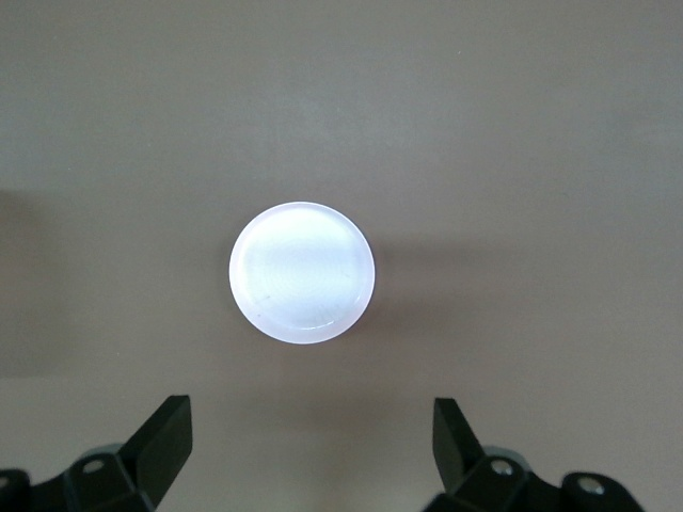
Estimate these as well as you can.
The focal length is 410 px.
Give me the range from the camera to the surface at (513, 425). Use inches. The camera is 23 inches from the surface at (513, 425).
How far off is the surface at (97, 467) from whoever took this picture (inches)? The depth is 4 inches.
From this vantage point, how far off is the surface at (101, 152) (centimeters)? It's about 52 centimeters away.
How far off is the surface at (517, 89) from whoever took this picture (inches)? Somewhere near 20 inches.
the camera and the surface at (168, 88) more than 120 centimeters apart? No
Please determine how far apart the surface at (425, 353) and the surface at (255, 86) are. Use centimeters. 41 centimeters
